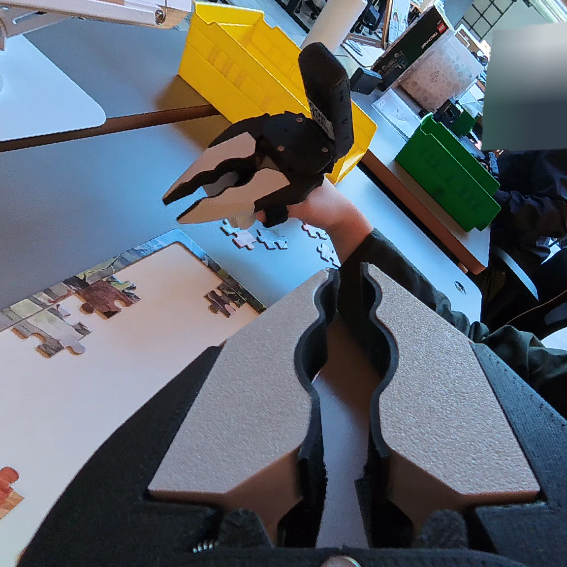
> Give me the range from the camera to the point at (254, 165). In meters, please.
~0.392 meters
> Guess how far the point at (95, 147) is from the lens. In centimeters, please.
~46.3 centimeters
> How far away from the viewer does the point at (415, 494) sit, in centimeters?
~6.4 centimeters
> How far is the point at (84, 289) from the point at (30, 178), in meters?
~0.120 meters
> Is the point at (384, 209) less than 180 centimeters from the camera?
Yes
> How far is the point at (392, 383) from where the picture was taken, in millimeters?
~81 millimeters
